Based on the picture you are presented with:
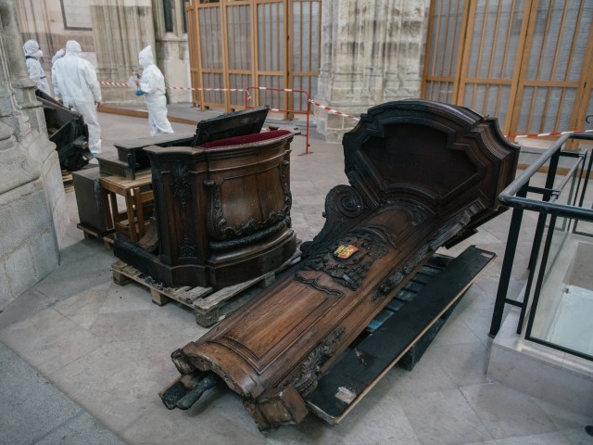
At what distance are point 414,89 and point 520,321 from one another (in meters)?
6.40

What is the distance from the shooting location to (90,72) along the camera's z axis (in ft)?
23.4

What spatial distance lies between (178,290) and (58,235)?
1792mm

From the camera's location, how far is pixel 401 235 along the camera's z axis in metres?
2.76

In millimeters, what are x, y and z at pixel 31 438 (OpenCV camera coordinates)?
(-1127, 922, 1899)

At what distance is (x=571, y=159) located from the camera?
679cm

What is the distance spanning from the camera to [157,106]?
289 inches

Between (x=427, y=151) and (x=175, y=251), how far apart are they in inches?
69.3

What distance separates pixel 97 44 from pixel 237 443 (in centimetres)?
1342

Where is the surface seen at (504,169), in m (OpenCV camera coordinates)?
(1.20, -0.31, 2.60)

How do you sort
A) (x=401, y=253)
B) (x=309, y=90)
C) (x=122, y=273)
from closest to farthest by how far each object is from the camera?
(x=401, y=253)
(x=122, y=273)
(x=309, y=90)

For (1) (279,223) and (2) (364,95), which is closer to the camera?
(1) (279,223)

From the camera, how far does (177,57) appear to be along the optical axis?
13.3 m

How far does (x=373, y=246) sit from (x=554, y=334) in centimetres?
138

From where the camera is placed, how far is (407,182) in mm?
3016

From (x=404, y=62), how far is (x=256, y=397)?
23.4 feet

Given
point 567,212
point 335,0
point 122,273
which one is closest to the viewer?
point 567,212

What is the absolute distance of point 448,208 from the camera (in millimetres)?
2826

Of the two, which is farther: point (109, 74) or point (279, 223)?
point (109, 74)

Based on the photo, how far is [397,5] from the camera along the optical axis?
7440 mm

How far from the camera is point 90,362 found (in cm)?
258

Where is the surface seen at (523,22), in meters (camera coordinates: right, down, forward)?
(3.42, -3.02, 6.82)

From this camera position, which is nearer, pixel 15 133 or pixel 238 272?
pixel 238 272
